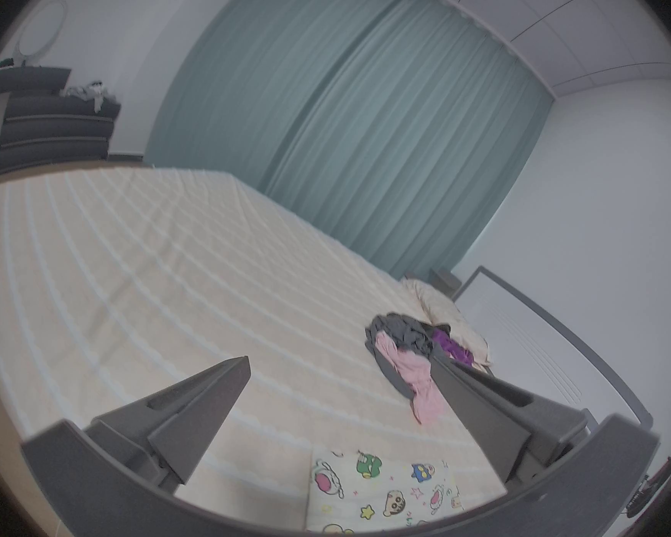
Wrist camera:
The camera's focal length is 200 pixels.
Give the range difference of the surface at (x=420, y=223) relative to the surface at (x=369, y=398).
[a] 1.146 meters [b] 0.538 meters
a
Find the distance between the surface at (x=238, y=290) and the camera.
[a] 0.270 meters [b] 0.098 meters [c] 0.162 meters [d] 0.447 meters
d
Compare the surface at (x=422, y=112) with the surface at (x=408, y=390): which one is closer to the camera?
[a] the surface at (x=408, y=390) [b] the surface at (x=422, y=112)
a
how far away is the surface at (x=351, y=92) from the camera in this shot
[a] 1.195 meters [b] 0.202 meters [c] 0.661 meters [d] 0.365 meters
a
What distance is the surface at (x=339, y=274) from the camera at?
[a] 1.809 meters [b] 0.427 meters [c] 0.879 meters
c
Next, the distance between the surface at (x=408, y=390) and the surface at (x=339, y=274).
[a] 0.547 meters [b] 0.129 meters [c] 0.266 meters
a
